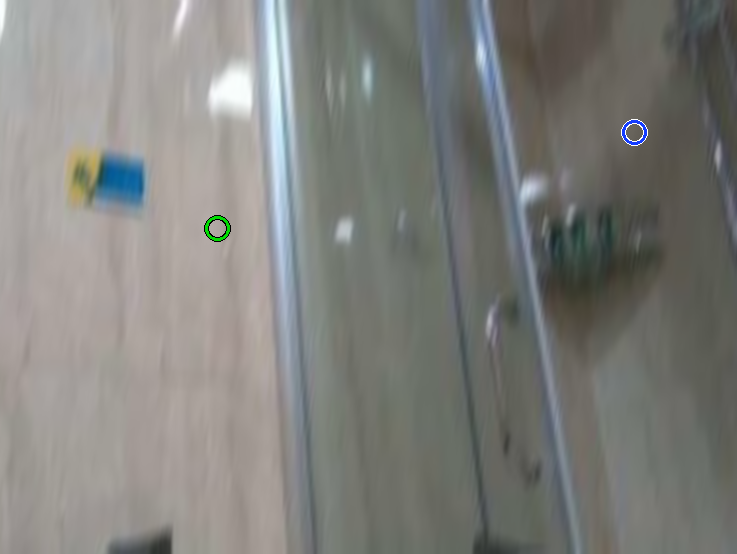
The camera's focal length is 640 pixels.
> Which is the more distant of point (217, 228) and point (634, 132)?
point (634, 132)
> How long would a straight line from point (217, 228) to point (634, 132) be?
39.5 in
